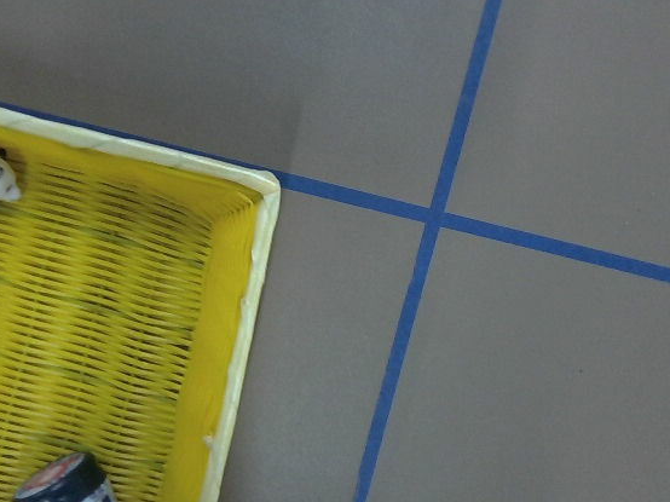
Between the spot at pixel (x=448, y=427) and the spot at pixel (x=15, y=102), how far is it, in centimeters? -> Roughly 35.2 centimetres.
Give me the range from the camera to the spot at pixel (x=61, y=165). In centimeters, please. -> Roughly 33.2 centimetres.
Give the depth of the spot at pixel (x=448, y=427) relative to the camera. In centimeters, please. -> Roughly 38.2 centimetres.
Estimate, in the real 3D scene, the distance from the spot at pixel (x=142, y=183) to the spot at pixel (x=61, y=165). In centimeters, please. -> Roughly 5.2 centimetres.
